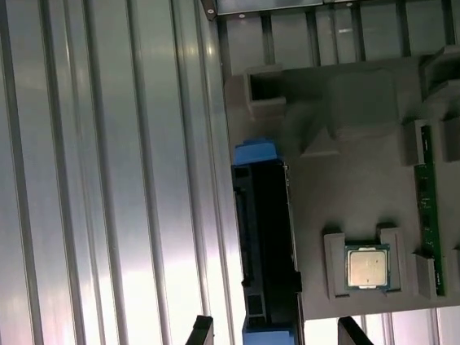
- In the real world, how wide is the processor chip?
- The processor chip is approximately 3.6cm in width.
